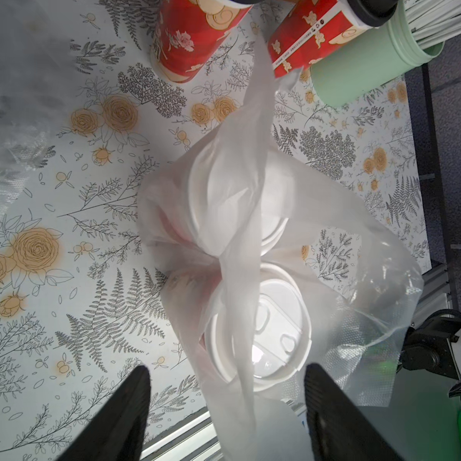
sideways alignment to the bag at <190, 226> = Left by 23 mm.
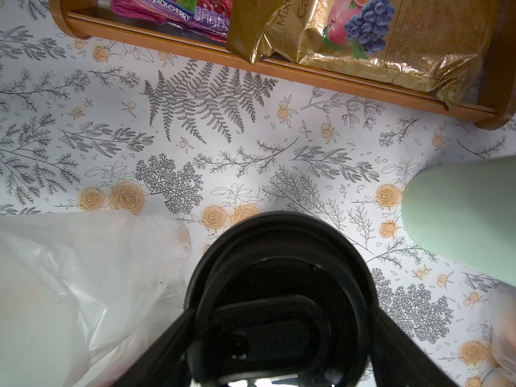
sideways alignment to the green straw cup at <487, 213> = Right by 154 mm.
